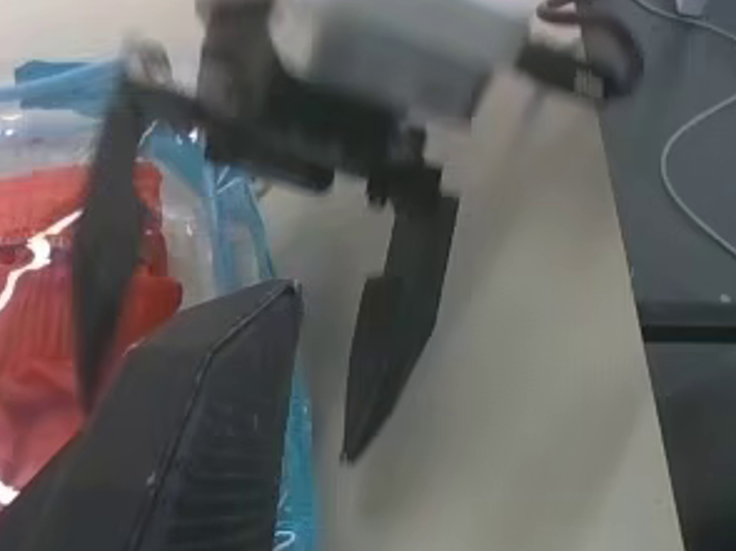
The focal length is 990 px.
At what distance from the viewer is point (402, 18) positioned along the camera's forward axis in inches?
8.28

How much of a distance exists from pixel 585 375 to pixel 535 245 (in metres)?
0.054

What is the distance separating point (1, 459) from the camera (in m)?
0.251

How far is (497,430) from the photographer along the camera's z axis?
291mm

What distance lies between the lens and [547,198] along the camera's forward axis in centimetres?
35.2

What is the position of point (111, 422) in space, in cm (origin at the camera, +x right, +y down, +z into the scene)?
(-1.8, 1.0, 7.2)

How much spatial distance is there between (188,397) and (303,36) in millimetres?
151

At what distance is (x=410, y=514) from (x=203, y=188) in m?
0.126

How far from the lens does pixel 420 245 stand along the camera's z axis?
252 mm

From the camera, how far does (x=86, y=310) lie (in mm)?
244

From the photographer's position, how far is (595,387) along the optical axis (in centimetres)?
30.3

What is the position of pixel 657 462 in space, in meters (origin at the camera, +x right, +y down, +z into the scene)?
(0.087, 0.056, 0.289)

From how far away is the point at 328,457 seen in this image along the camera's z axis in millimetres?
279

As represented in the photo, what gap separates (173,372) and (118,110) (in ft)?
0.602

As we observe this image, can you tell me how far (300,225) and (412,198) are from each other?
0.274 feet

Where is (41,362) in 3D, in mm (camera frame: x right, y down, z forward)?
(-85, 23, 268)

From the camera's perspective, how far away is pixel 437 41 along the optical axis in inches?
8.44
